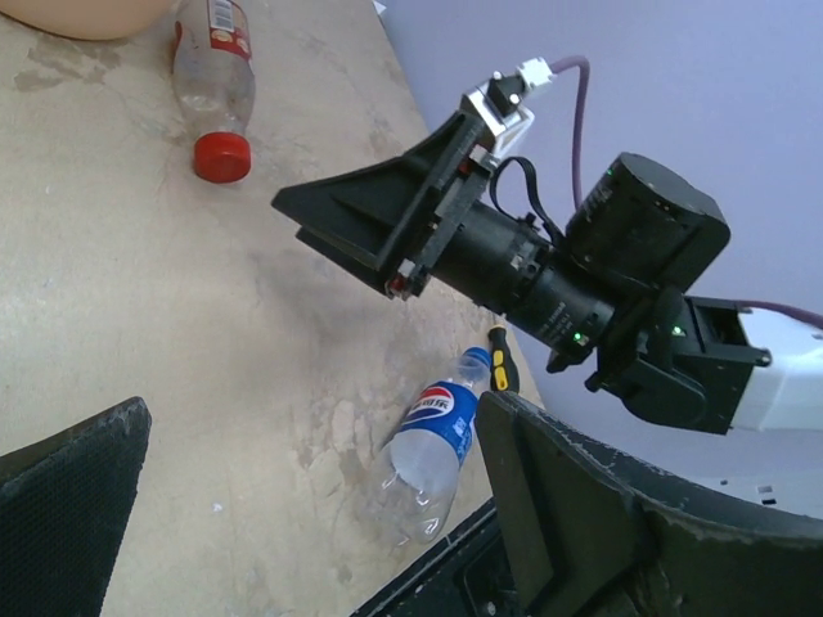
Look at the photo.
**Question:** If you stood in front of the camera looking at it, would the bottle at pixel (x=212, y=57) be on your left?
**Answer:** no

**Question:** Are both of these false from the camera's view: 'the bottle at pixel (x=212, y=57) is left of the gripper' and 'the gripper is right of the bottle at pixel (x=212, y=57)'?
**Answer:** no

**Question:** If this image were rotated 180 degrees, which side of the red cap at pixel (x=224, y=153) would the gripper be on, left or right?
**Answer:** left

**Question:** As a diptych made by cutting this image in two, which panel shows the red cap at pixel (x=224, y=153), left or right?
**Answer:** left

